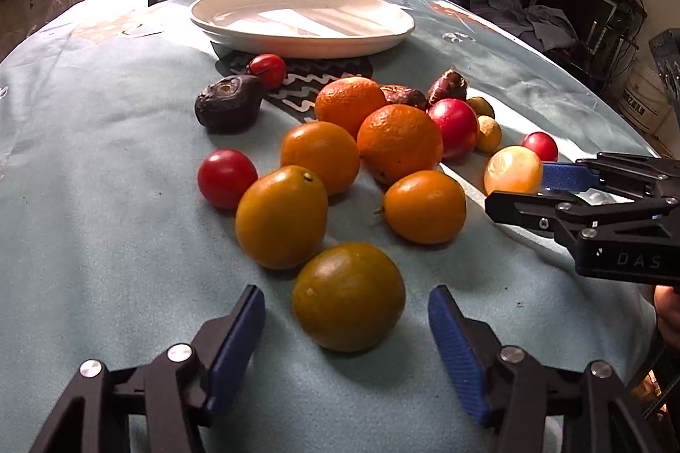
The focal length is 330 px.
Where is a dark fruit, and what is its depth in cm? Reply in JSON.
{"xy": [226, 105], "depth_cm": 18.2}
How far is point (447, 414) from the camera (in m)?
0.087
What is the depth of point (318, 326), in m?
0.096
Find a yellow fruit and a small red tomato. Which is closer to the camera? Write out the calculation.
Yellow fruit: at (282, 215), depth ≈ 11.7 cm
Small red tomato: at (226, 173), depth ≈ 14.2 cm
Compare the depths: 11.7 < 14.2
Closer: yellow fruit
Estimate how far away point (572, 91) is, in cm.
37.5
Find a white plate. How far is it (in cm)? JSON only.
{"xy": [287, 20], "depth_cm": 34.5}
